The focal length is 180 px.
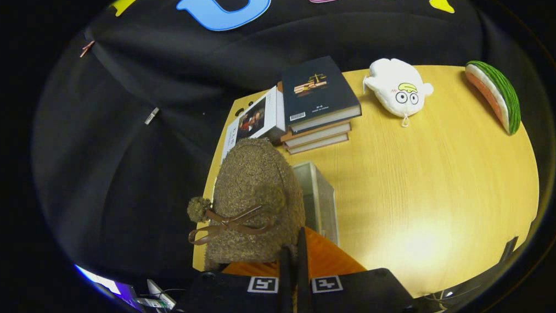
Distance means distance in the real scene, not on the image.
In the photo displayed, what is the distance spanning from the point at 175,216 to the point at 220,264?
98.1 centimetres

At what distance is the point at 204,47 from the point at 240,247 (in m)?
0.796

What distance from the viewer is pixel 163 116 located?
0.877 meters

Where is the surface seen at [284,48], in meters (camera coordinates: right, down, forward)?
(0.011, -0.480, 0.579)

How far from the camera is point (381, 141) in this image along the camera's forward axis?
39.0cm

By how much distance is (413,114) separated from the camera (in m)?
0.374

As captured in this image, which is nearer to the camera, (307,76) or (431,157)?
(431,157)

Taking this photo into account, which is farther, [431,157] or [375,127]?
[375,127]

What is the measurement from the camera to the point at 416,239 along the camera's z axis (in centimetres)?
24.2

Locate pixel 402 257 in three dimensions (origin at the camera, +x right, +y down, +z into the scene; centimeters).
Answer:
(24.0, 23.5, 23.9)

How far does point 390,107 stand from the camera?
0.363m

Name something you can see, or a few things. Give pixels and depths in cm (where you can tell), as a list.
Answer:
- fuzzy brown shoe [254,200]: 11.8 cm
- clear storage box [318,200]
- table [433,183]: 27.7 cm
- white plush toy [397,93]: 33.3 cm
- watermelon slice [496,95]

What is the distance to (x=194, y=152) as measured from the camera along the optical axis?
1.036 meters

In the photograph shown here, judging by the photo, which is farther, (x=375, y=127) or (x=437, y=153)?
(x=375, y=127)

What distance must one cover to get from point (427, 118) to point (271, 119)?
41.7cm

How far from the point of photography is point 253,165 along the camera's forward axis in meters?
0.139

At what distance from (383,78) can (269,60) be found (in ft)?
1.538

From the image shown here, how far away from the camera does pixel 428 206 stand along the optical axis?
262 mm
